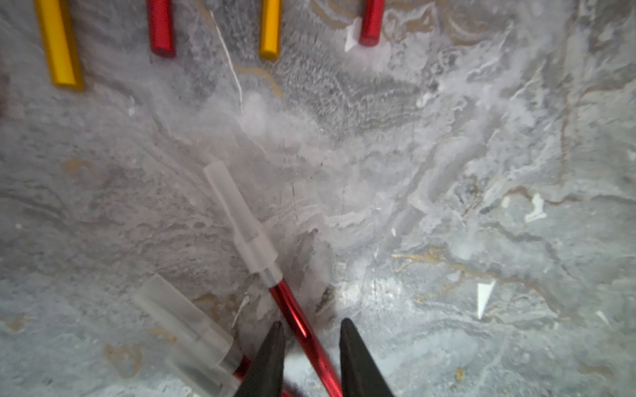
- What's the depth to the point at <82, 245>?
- approximately 3.3 in
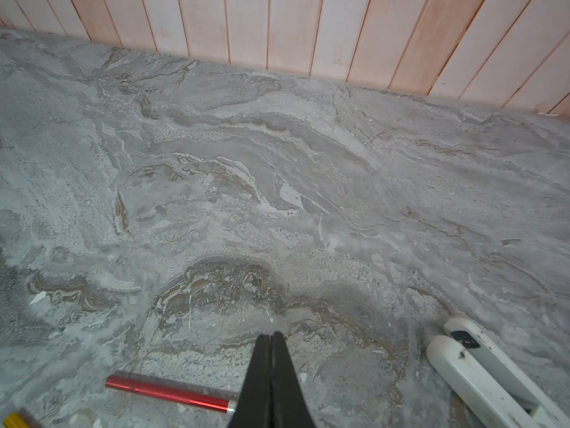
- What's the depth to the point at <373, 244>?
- approximately 10.2 in
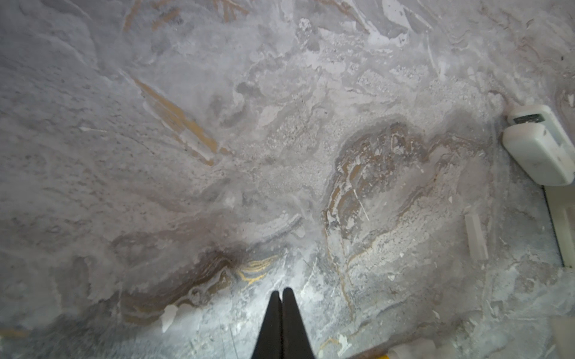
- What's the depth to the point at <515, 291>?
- approximately 9.1 in
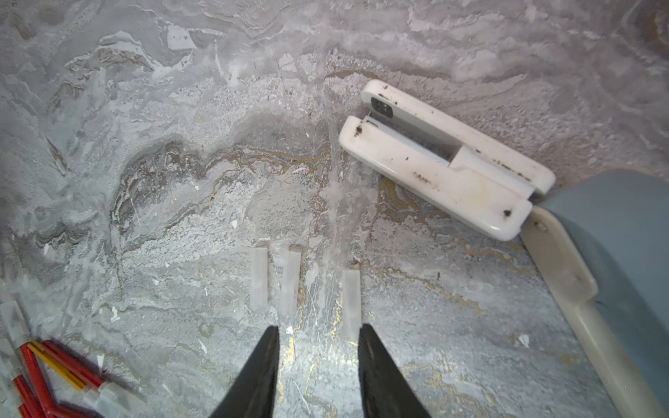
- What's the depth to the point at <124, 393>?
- approximately 8.6 in
